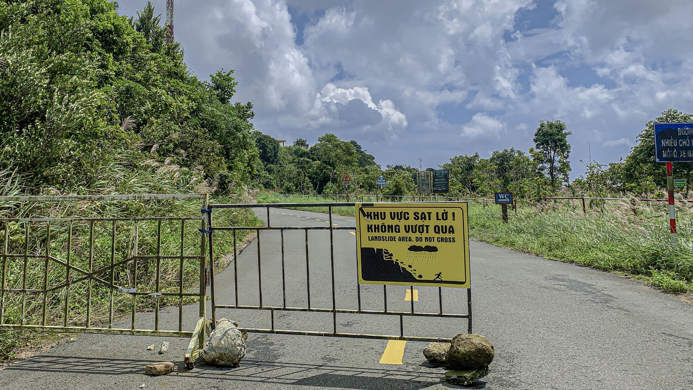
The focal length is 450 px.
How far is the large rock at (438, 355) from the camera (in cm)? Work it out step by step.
Edges: (422, 351), (448, 351)
True span ≈ 25.2 cm
Span in the image = 448 - 422 = 26 px
Distance = focal length × true span / span in the image = 450 × 25.2 / 26 = 436.2 cm
